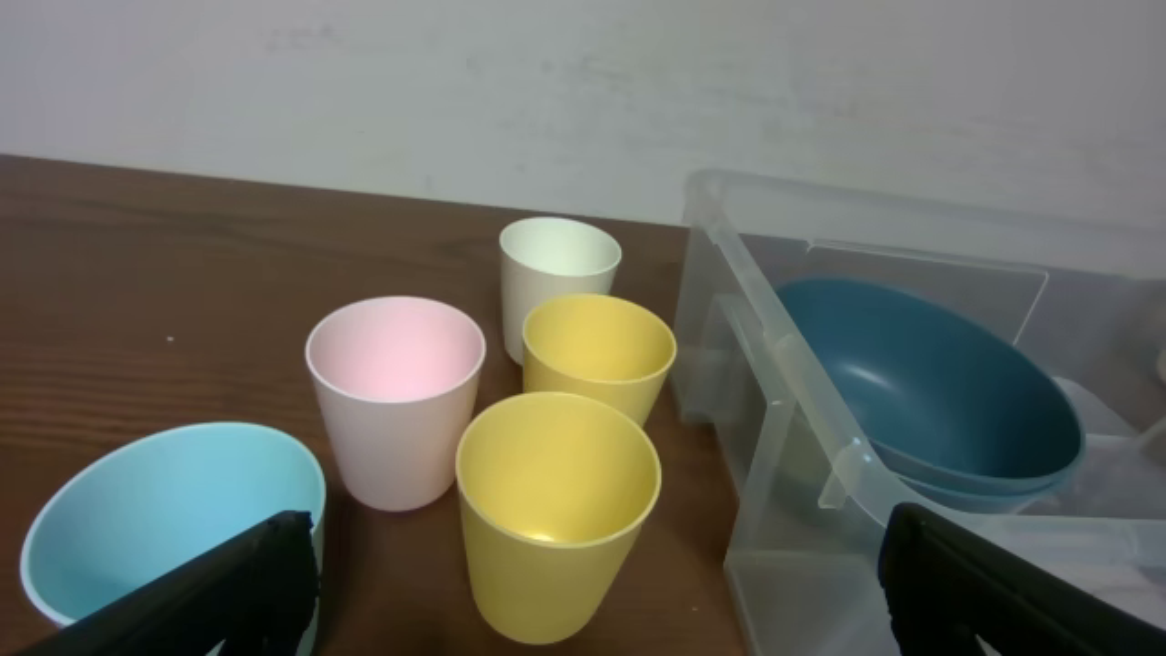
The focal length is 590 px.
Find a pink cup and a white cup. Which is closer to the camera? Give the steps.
Pink cup: at (394, 348), depth ≈ 29.4 cm
White cup: at (560, 254), depth ≈ 39.0 cm
Comparison: 29.4 < 39.0
Closer to the camera: pink cup
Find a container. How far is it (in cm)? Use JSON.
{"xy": [1050, 279], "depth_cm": 42.4}
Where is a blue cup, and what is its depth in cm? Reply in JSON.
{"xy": [195, 481], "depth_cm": 20.8}
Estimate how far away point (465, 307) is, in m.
0.440
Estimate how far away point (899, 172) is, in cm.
61.3
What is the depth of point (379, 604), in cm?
24.6
